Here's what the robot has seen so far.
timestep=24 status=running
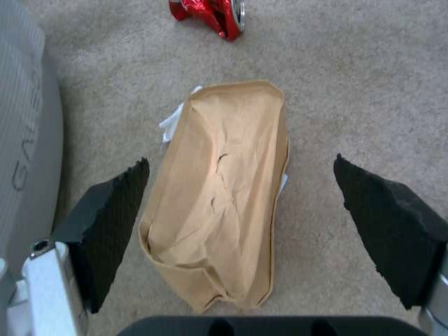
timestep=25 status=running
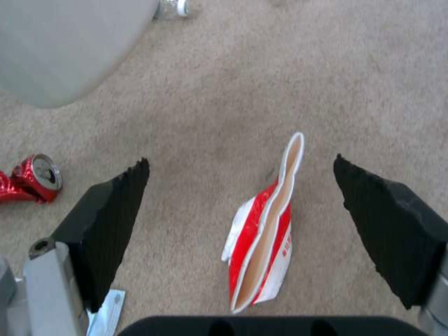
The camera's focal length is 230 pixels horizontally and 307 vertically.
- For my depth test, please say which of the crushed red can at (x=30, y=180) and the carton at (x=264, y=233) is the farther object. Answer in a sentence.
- Of the crushed red can at (x=30, y=180) and the carton at (x=264, y=233), the one with the larger depth is the crushed red can.
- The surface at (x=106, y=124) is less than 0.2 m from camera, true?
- no
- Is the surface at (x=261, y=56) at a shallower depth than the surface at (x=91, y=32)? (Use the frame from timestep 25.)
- no
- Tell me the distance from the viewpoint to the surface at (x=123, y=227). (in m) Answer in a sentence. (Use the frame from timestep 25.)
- The camera is separated from the surface at (x=123, y=227) by 0.096 m.
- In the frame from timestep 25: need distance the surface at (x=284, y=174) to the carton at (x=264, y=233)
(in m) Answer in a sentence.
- The direct distance between the surface at (x=284, y=174) and the carton at (x=264, y=233) works out to 0.056 m.
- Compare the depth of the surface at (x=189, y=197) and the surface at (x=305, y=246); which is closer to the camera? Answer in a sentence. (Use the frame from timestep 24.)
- Looking at the surface at (x=189, y=197) and the surface at (x=305, y=246), what sits nearer the lens is the surface at (x=189, y=197).
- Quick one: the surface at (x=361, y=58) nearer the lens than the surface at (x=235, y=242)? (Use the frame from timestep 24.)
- no
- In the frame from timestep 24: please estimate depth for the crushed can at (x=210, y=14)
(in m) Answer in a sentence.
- The range from the camera to the crushed can at (x=210, y=14) is 0.341 m.
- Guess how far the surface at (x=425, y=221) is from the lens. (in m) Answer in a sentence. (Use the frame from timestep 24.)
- Looking through the camera, the surface at (x=425, y=221) is about 0.074 m away.
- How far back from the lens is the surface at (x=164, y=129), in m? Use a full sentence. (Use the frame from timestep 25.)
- The camera's distance to the surface at (x=164, y=129) comes out to 0.424 m.
